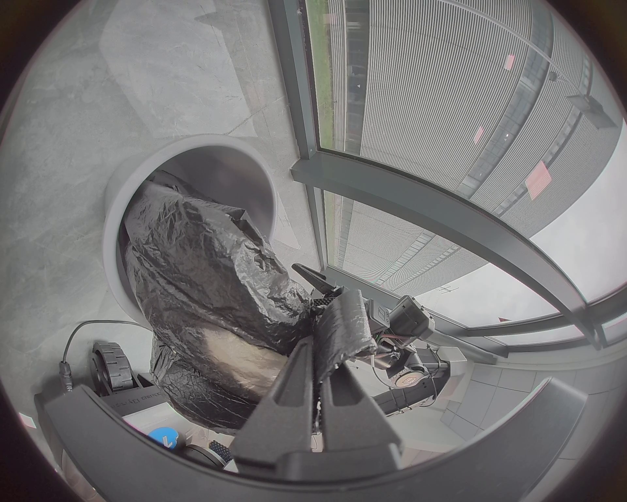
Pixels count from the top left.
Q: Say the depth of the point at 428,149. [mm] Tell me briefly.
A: Estimated at 430 millimetres.
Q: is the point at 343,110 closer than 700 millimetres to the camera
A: Yes.
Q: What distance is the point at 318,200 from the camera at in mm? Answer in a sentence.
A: The camera is 869 millimetres from the point at 318,200.
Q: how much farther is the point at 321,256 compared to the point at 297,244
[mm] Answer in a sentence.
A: The gap is 503 millimetres.
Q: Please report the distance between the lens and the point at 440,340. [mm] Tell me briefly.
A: Approximately 1703 millimetres.
